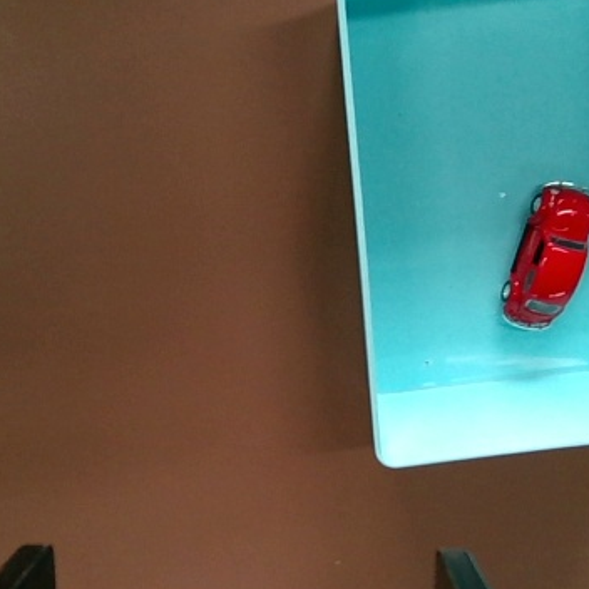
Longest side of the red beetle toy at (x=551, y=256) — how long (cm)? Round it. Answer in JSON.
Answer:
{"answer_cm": 11}
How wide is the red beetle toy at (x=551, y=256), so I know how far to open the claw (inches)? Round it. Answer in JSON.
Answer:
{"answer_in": 2}
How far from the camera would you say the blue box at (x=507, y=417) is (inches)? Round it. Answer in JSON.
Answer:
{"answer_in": 19}
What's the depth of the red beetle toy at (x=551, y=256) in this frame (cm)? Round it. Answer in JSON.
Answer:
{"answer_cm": 46}
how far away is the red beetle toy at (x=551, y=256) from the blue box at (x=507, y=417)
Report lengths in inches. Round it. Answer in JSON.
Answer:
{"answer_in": 5}
